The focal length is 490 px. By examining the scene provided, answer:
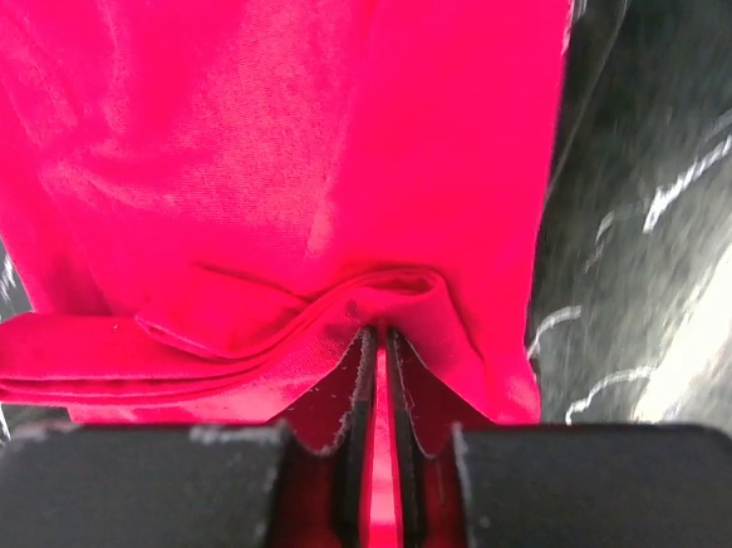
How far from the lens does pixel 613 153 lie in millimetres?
124

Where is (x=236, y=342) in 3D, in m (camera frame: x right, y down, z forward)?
(-0.041, 0.022, 0.159)

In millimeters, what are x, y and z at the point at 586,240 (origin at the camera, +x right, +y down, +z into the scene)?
(62, -9, 135)

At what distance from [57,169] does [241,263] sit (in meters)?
0.07

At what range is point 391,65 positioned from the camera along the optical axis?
12.4cm

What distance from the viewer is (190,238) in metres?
0.17

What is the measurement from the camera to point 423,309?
0.14 meters

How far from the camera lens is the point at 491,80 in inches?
4.81

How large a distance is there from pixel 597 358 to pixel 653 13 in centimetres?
9.4

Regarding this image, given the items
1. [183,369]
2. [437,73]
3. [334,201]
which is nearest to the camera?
[437,73]

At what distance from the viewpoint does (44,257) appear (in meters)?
0.19

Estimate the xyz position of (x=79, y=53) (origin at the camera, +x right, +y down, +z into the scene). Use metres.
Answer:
(-0.086, -0.067, 0.151)

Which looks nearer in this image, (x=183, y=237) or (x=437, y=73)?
(x=437, y=73)

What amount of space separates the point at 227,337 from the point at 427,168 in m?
0.08

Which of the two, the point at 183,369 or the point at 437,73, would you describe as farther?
the point at 183,369

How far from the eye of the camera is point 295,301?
6.31 inches

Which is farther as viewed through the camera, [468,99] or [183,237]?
[183,237]

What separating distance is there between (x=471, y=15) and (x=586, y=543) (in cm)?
11.7

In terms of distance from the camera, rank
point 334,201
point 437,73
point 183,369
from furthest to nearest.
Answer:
1. point 183,369
2. point 334,201
3. point 437,73

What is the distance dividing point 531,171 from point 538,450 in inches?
4.27

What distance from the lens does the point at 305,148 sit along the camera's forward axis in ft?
0.47

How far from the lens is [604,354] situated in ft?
0.48
